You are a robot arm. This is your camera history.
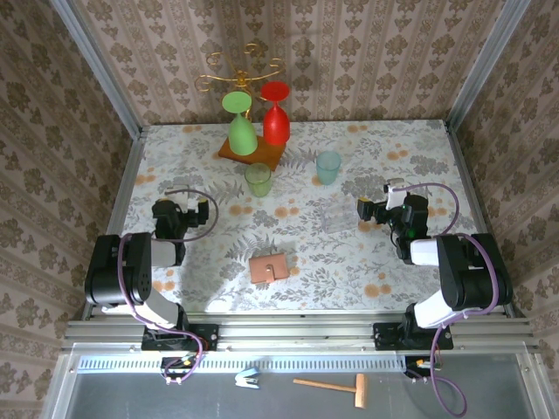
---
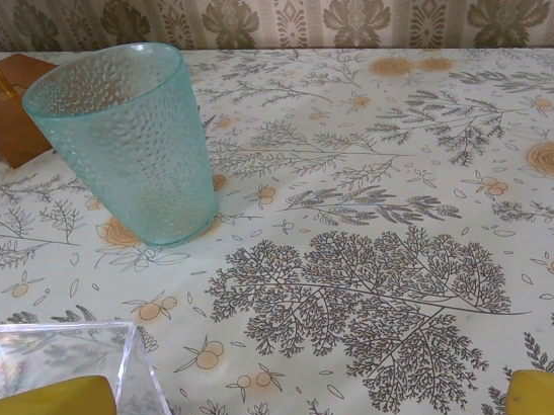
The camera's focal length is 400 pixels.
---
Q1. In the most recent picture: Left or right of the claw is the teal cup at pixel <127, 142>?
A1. left

